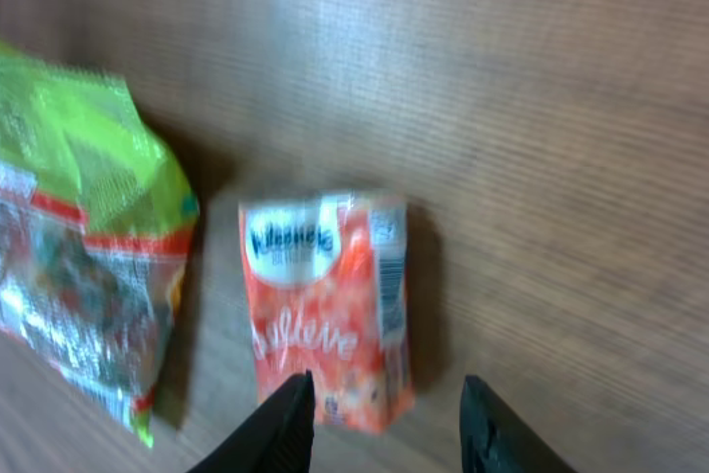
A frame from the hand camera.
how should u move the fingers to reach the green snack bag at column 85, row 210 (side, height, depth)
Measure in centimeters.
Answer: left by 13.6 cm, up by 0.1 cm and forward by 10.9 cm
sideways and vertical correction to aim the gripper at the small red-and-white packet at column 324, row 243 in centimeters?
Answer: left by 1.9 cm and up by 1.4 cm
find the forward offset of the small red-and-white packet from the fingertips along the approach axis
Measure in centimeters.
Answer: 4.6 cm
